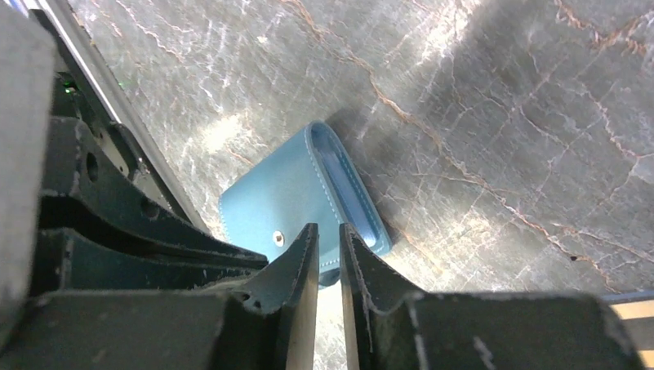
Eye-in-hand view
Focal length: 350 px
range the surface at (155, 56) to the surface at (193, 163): 8.5 cm
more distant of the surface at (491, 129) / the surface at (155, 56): The surface at (155, 56)
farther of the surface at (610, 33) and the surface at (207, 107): The surface at (207, 107)
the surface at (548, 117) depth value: 12.7 cm
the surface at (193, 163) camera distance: 28.3 cm
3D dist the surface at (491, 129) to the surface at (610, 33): 4.7 cm
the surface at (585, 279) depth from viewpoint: 13.6 cm
